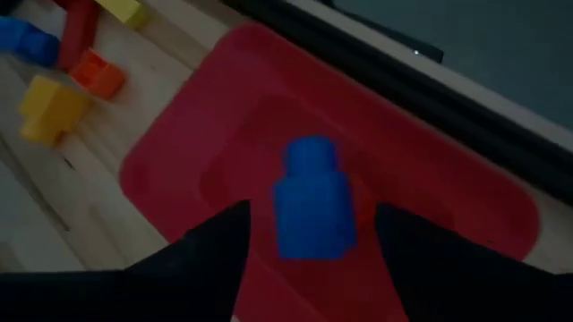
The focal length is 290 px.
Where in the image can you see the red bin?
(359,206)

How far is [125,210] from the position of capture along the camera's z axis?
0.24 meters

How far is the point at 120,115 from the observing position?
26.6 centimetres

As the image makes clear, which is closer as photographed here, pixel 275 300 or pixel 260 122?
pixel 275 300

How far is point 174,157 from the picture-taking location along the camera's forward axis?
24.1 centimetres

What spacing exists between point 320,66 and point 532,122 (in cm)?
13.9

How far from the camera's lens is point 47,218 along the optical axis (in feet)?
0.85

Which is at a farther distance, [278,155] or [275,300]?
[278,155]

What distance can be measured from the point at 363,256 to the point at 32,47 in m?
0.35

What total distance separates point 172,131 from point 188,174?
0.04m

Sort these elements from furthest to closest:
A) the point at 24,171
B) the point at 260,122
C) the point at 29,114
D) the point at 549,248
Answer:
the point at 24,171 > the point at 29,114 > the point at 260,122 > the point at 549,248

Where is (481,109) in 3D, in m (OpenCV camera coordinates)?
(0.115, -0.032, 0.172)

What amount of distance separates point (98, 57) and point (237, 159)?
0.521 feet

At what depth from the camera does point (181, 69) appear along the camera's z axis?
0.26 m

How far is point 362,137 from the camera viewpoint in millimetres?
203

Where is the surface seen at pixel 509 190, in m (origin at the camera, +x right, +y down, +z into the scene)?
(0.136, 0.018, 0.177)

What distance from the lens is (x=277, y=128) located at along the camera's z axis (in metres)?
0.22

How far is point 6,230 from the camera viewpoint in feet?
0.88

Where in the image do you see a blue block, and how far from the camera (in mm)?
(312, 199), 131 mm
